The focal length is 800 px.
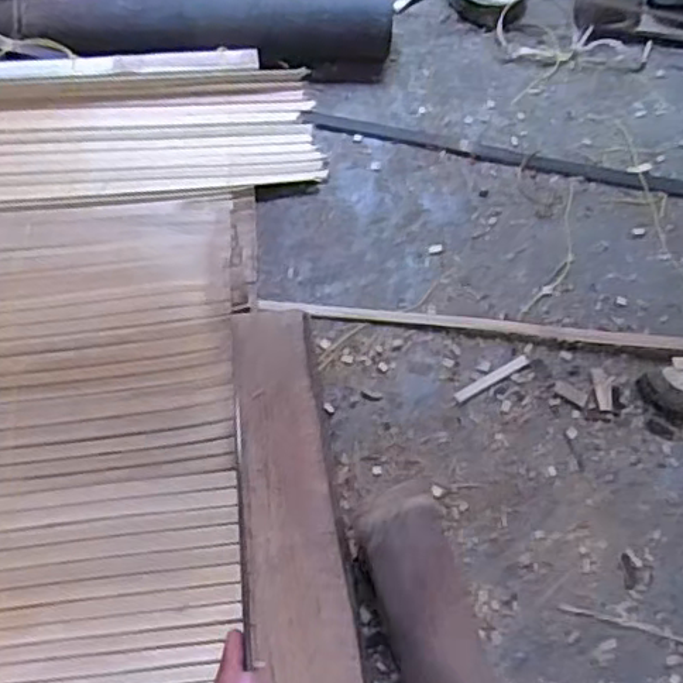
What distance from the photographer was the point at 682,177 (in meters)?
0.782

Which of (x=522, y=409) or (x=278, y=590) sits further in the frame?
(x=522, y=409)

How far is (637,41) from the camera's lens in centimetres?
84.6

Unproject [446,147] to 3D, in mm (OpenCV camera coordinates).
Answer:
(104, -192, 786)

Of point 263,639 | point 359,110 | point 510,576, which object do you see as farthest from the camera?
point 359,110

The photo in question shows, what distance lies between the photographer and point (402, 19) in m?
0.855

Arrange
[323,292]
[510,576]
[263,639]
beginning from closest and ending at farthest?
[263,639]
[510,576]
[323,292]

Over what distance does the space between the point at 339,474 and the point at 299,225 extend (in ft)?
0.792

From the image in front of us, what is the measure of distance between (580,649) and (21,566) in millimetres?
412

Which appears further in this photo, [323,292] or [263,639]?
[323,292]

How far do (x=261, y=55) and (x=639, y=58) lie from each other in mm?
397

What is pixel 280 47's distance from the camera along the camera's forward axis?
0.773 meters

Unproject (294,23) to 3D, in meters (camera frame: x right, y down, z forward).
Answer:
(-0.046, -0.307, 0.761)

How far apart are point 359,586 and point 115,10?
57.2 cm

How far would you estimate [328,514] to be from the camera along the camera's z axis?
585 mm

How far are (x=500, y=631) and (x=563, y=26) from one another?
0.616m

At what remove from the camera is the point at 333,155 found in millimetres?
776

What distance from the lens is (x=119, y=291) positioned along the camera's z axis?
627 millimetres

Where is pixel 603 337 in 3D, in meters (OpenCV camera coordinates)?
(0.229, -0.003, 0.702)

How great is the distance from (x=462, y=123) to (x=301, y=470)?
1.324ft

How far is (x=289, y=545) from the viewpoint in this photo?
574 mm

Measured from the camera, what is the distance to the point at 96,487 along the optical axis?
593mm

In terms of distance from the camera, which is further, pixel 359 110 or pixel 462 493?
pixel 359 110
